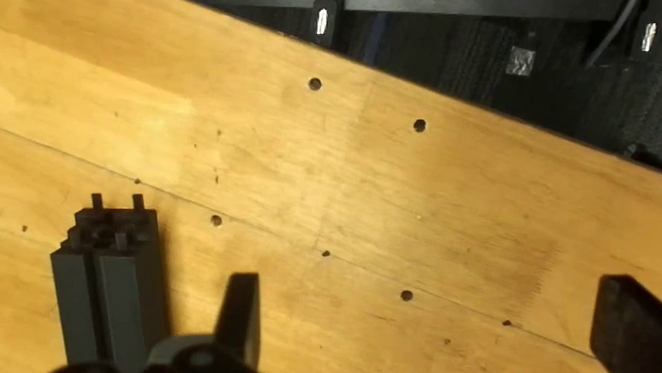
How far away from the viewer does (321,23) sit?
1.557 feet

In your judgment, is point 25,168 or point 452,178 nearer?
point 452,178

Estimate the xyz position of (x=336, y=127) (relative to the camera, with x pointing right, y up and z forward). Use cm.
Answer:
(0.4, 4.3, 45.6)

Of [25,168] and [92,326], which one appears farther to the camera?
[25,168]

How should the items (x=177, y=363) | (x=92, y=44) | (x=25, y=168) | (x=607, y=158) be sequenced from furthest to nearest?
(x=25, y=168) → (x=92, y=44) → (x=607, y=158) → (x=177, y=363)

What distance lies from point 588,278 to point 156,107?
1.121 ft

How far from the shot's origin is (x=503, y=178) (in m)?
0.45

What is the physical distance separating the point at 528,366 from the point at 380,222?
0.16 m

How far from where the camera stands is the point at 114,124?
47.9 centimetres

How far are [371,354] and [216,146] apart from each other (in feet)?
0.68

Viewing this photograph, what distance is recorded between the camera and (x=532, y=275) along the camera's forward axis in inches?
18.32

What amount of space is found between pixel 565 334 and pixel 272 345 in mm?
229

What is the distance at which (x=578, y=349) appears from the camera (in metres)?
0.47

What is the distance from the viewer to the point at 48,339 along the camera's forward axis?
21.38 inches

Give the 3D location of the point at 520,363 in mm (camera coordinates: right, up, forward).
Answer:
(146, -137, 486)

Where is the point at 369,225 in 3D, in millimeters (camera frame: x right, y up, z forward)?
(29, -29, 473)

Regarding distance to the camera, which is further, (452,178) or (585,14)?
(585,14)

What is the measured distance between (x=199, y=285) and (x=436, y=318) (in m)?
0.19

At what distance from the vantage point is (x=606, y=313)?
0.15 m

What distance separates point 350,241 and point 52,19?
10.88 inches

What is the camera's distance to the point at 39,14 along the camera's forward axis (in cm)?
46.4

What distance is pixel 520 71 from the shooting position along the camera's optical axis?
133.6cm

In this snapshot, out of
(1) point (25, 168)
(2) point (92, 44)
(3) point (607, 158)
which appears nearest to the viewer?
(3) point (607, 158)
